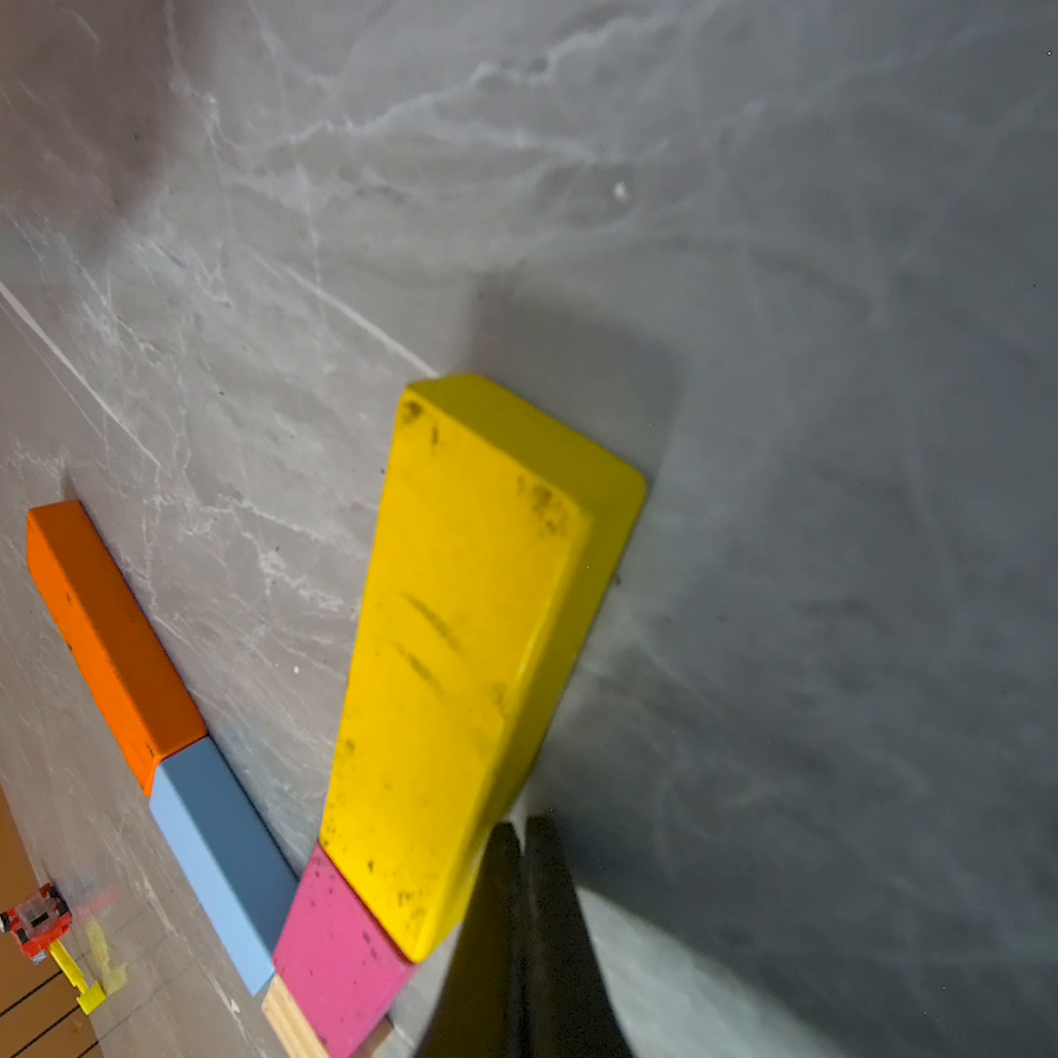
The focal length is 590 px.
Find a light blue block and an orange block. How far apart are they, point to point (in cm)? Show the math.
Light blue block: pixel (218, 835), depth ~ 16.0 cm
Orange block: pixel (123, 663), depth ~ 17.3 cm
Difference across the image ~ 5.3 cm
Depth difference = 17.3 - 16.0 = 1.3 cm
Total distance = sqrt(difference across the image**2 + depth difference**2) = sqrt(5.3**2 + 1.3**2) = 5.5 cm
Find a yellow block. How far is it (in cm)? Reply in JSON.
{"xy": [505, 504], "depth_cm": 6.7}
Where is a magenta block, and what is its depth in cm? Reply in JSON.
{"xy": [341, 964], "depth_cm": 12.1}
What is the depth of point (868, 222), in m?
0.053
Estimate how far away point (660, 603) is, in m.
0.075
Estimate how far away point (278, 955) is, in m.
0.144
